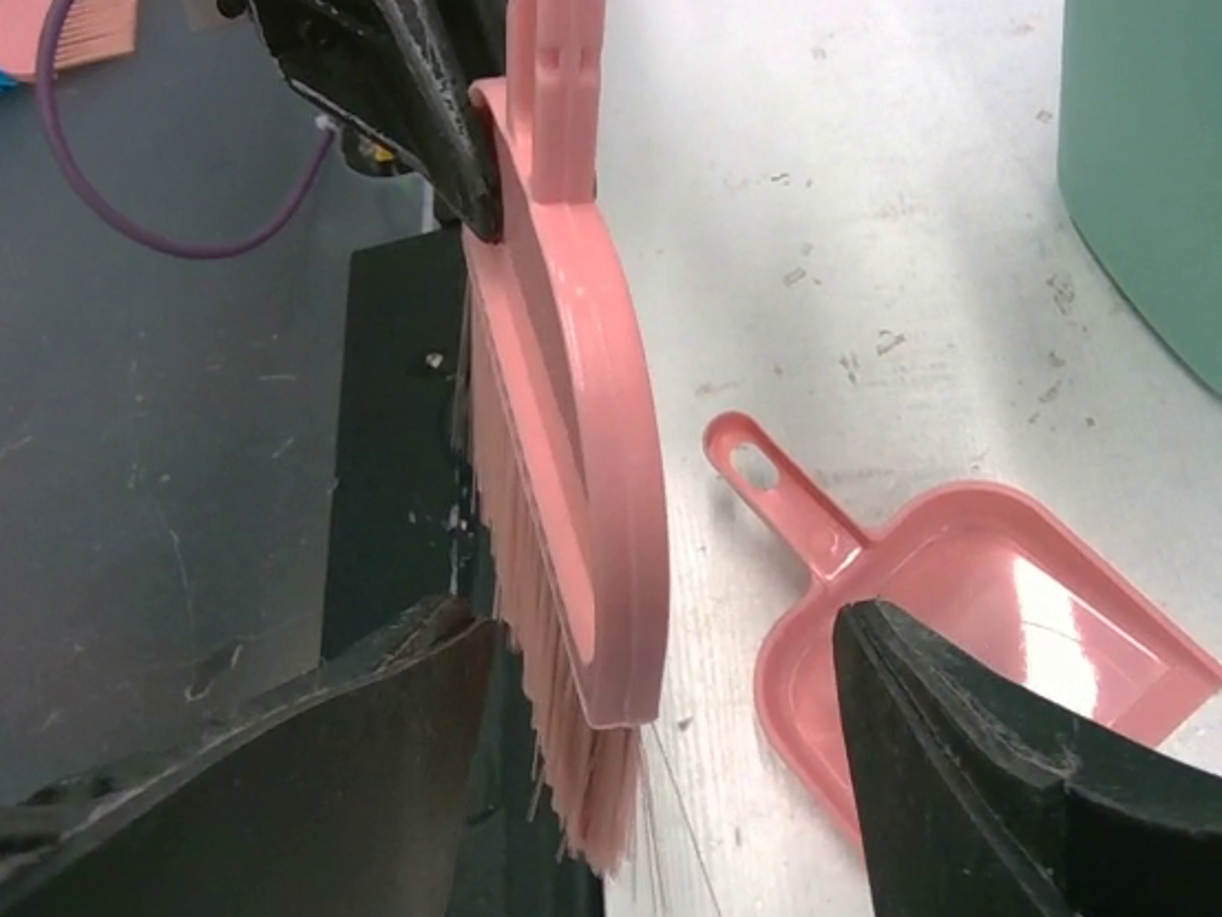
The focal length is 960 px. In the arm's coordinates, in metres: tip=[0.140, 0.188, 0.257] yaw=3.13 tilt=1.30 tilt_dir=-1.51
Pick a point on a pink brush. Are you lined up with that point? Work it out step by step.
Pink brush: pixel (562, 593)
Spot straight below the gripper: (656, 621)
Gap right in the image: about -0.011 m
Gap up in the image: about 0.002 m
Image right, in the arm's axes = (cos(yaw), sin(yaw)) = (cos(3.13), sin(3.13)) = (-1.000, 0.012)
Image up, in the arm's axes = (-sin(yaw), cos(yaw)) = (-0.012, -1.000)
Move = gap right * image right + gap up * image up = -0.011 * (-1.000, 0.012) + 0.002 * (-0.012, -1.000) = (0.011, -0.002) m
Target = tip + move = (0.140, 0.188) + (0.011, -0.002) = (0.151, 0.186) m
Length of the move = sqrt(0.011^2 + (-0.002)^2) = 0.011 m
Lined up (within 0.02 m)? 0.011 < 0.02, so yes
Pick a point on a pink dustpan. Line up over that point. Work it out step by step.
Pink dustpan: pixel (973, 560)
Spot straight below the gripper: (656, 621)
Gap right in the image: about 0.063 m
Gap up in the image: about 0.095 m
Image right, in the arm's axes = (cos(yaw), sin(yaw)) = (cos(3.13), sin(3.13)) = (-1.000, 0.012)
Image up, in the arm's axes = (-sin(yaw), cos(yaw)) = (-0.012, -1.000)
Move = gap right * image right + gap up * image up = 0.063 * (-1.000, 0.012) + 0.095 * (-0.012, -1.000) = (-0.064, -0.094) m
Target = tip + move = (0.140, 0.188) + (-0.064, -0.094) = (0.076, 0.094) m
Length of the move = sqrt((-0.064)^2 + (-0.094)^2) = 0.114 m
Lined up to begin with (within 0.02 m)? 0.114 >= 0.02, so no
